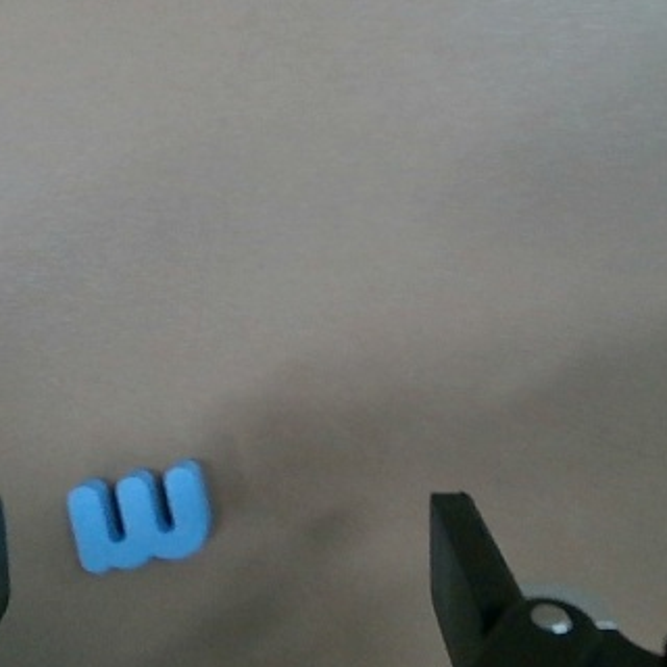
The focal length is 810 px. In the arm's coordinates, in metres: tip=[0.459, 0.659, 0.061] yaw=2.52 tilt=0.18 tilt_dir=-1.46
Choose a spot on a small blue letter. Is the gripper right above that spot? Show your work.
Small blue letter: at (149, 528)
Going straight down, the gripper lands at: (256, 439)
Error right in the picture ≈ -0.029 m
Error up in the picture ≈ -0.022 m
Picture right, in the arm's axes = (cos(yaw), sin(yaw)) = (cos(2.52), sin(2.52)) = (-0.813, 0.582)
Picture up, in the arm's axes = (-sin(yaw), cos(yaw)) = (-0.582, -0.813)
Move = error right × picture right + error up × picture up = -0.029 × (-0.813, 0.582) + (-0.022) × (-0.582, -0.813) = (0.036, 0.001) m
Goal = tip + move = (0.459, 0.659) + (0.036, 0.001) = (0.495, 0.660) m
Length of the move = √(0.036² + 0.001²) = 0.036 m
Lined up (within 0.02 m)? 0.036 ≥ 0.02, so no
